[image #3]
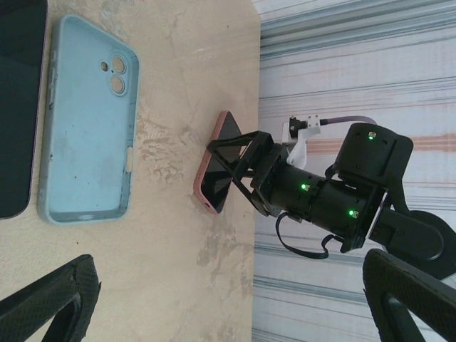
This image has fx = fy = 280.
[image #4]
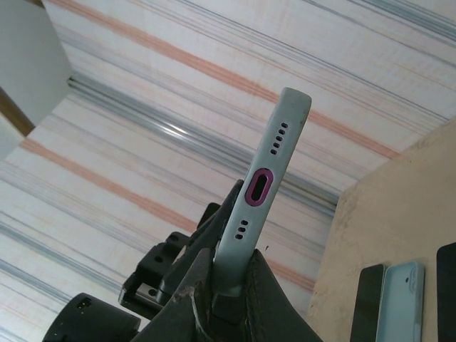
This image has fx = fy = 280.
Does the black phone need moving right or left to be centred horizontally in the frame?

left

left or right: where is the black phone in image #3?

left

